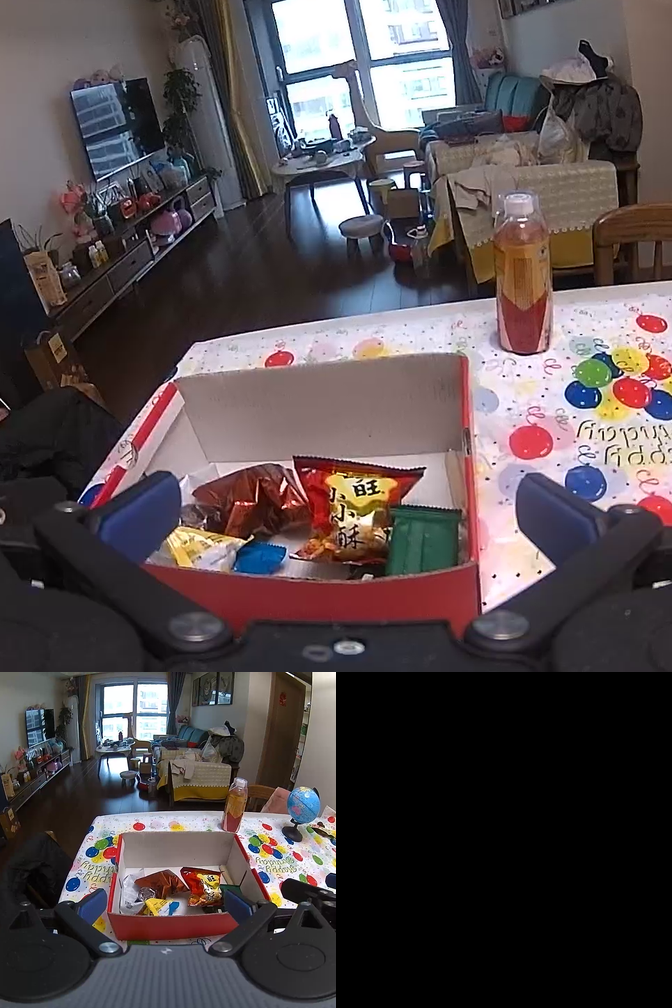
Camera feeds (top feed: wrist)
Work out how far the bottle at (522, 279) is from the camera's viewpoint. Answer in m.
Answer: The bottle at (522, 279) sits about 0.549 m away.
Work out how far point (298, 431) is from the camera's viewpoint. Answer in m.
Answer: Point (298, 431) sits about 0.499 m away.
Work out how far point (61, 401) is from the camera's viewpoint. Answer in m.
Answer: Point (61, 401) sits about 0.711 m away.
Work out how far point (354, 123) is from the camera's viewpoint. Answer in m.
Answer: Point (354, 123) sits about 4.634 m away.
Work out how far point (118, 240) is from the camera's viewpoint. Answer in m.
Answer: Point (118, 240) sits about 3.109 m away.
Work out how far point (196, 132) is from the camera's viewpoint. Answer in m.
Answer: Point (196, 132) sits about 4.461 m away.
